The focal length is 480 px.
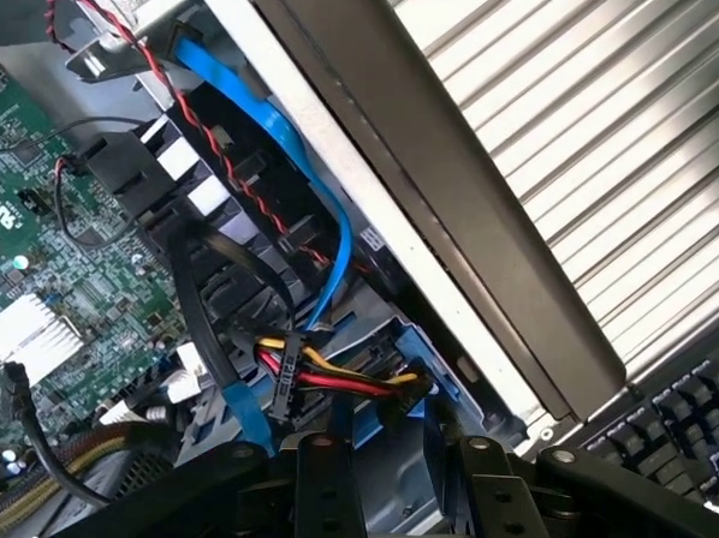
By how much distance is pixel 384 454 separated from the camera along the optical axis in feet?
0.763

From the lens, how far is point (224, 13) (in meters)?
0.140

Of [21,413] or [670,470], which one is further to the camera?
[670,470]

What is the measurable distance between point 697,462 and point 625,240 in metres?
0.188

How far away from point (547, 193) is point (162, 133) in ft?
0.877

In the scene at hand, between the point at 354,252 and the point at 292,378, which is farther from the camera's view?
the point at 354,252

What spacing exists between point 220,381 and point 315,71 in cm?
9.9

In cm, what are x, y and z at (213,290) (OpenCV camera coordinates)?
(-7.1, 1.0, 22.8)

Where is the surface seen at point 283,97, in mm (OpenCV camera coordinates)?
(-23, -53, 146)

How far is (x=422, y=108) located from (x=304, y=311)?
0.374 feet

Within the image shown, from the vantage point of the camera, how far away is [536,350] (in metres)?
0.172

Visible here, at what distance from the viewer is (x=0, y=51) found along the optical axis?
27.0 cm

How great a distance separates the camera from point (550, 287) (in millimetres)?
170

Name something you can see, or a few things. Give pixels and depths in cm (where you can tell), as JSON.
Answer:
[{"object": "disk", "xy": [394, 494], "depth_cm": 20.7}, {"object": "case wall", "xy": [427, 213], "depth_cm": 15.8}, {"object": "blue data cable", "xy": [286, 136]}, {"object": "yellow-red power plug", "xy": [345, 374], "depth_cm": 13.8}]

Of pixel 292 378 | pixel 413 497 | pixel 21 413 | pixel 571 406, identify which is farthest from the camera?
pixel 21 413

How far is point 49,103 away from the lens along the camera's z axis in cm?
27.9

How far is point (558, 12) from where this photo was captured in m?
0.327

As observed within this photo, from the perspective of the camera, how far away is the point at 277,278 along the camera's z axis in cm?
20.0
